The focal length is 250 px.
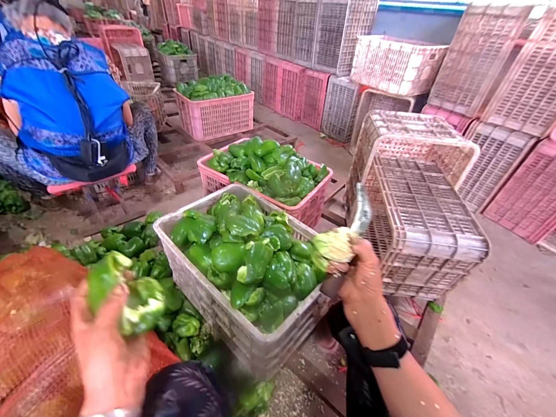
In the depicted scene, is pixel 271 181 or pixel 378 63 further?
pixel 378 63

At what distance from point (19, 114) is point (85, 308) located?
106.2 centimetres

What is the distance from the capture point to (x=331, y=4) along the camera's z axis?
63.74 inches

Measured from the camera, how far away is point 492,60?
3.501ft

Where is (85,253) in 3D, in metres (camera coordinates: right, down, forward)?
(-0.806, 0.187, 1.031)

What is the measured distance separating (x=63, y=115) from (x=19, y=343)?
0.769 meters

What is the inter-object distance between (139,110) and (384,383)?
1545 millimetres

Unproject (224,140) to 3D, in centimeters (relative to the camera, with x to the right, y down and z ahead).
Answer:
(-42.6, -54.1, 196.1)

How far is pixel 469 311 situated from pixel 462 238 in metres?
0.425

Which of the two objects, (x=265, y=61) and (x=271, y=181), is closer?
(x=271, y=181)

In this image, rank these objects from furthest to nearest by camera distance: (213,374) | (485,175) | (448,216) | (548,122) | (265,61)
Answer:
(265,61), (485,175), (548,122), (448,216), (213,374)

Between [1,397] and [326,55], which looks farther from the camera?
[326,55]

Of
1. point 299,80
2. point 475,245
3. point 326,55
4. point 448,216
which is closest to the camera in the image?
point 475,245

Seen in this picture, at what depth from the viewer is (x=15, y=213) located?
1466 mm

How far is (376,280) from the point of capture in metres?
0.390

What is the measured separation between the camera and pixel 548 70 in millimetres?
943

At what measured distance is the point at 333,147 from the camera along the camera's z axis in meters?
1.970

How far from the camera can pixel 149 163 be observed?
1.591 m

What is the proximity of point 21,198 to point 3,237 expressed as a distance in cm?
30.6

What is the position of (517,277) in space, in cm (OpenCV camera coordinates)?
(98.0, 28.0, 100.5)

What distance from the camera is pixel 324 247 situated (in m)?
0.401

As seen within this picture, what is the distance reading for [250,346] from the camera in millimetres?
603

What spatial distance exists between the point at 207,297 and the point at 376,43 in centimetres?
166.8
